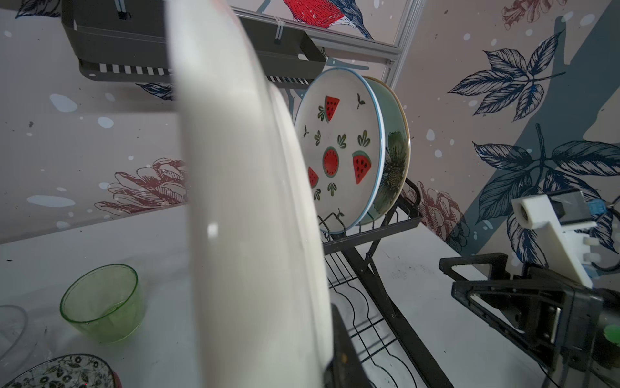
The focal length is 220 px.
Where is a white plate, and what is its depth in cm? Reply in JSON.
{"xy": [339, 120], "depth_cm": 29.3}
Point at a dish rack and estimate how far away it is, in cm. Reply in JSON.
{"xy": [397, 361], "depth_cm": 39.5}
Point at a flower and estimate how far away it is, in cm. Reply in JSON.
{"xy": [151, 190], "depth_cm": 56.5}
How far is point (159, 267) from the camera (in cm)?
44.3
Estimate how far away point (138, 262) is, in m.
0.45
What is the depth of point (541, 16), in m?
0.46
